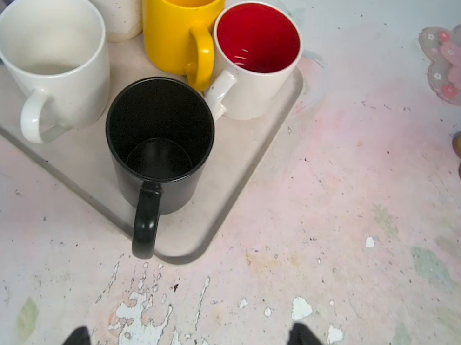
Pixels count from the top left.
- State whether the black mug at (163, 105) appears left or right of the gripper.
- Left!
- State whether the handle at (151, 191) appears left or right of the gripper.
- Left!
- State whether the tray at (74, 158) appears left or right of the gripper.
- Left!
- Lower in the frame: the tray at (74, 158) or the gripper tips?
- The gripper tips are lower in the frame.
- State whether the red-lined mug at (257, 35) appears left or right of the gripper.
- Right!
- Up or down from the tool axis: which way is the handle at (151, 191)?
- Move down.
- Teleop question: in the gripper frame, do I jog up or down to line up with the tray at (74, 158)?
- Move down.
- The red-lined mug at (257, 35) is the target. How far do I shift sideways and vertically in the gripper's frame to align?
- You'd move 7.1 cm right and 4.0 cm up.
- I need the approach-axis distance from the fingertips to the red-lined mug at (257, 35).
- The red-lined mug at (257, 35) is 28.3 cm ahead.
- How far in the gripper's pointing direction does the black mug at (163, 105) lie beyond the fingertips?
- 19.8 cm.
